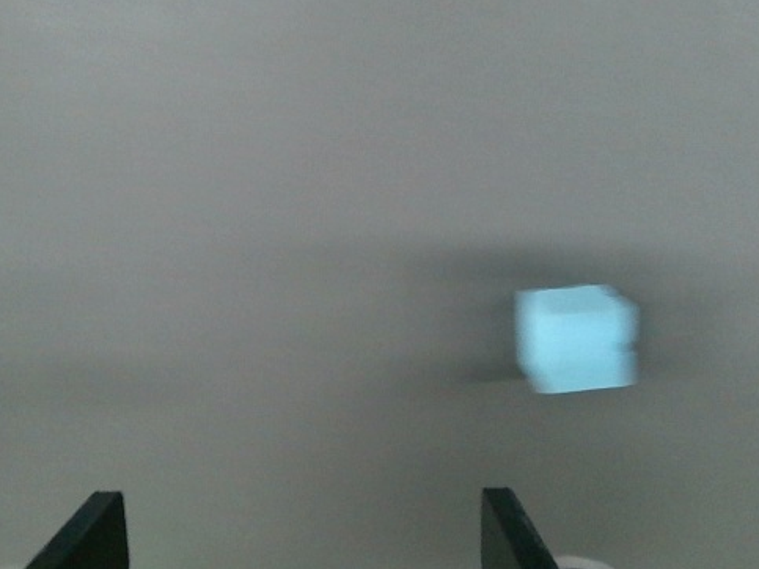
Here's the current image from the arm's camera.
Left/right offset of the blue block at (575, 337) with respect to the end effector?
Right 17.7 cm

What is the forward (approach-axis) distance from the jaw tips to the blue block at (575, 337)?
About 27.8 cm

